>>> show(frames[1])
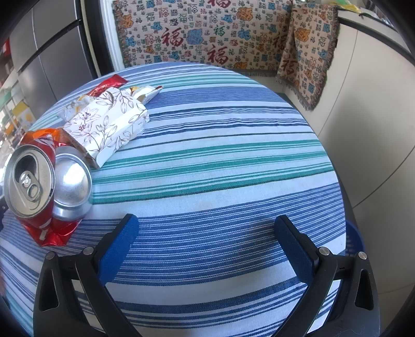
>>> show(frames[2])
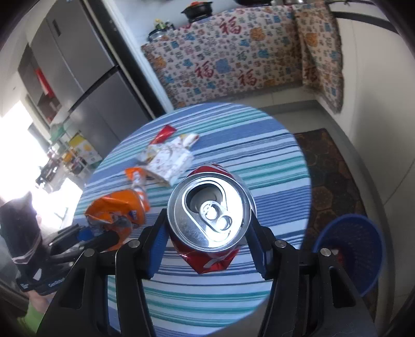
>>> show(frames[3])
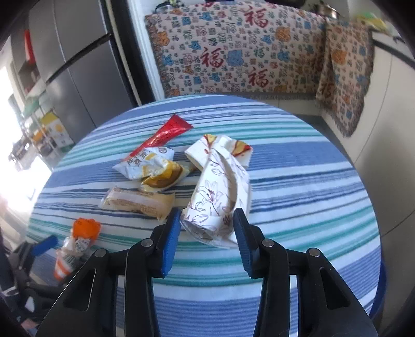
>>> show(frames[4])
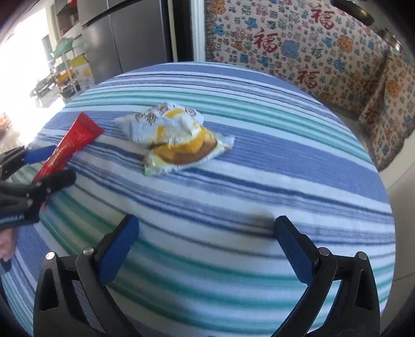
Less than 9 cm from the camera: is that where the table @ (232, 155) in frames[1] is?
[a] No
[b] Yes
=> [a] No
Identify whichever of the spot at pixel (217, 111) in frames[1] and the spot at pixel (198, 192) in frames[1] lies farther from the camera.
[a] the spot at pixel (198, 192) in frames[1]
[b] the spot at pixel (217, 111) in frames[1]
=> [b] the spot at pixel (217, 111) in frames[1]
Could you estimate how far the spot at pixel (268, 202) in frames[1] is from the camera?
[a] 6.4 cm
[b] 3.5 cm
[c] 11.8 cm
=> [c] 11.8 cm
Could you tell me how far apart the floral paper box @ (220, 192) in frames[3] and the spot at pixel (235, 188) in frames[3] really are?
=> 1.5 cm.
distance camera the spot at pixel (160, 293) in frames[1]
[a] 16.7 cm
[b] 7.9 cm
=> [b] 7.9 cm
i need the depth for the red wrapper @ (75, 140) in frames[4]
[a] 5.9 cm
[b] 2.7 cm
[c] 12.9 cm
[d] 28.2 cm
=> [c] 12.9 cm
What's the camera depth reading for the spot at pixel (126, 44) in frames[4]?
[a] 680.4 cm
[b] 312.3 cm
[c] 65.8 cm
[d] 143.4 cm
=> [c] 65.8 cm
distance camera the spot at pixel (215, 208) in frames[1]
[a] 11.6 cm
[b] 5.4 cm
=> [a] 11.6 cm
